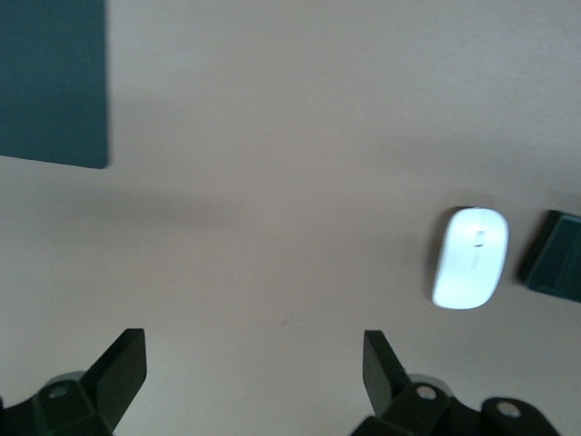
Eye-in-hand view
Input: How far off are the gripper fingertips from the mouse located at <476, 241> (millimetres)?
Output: That's about 276 mm.
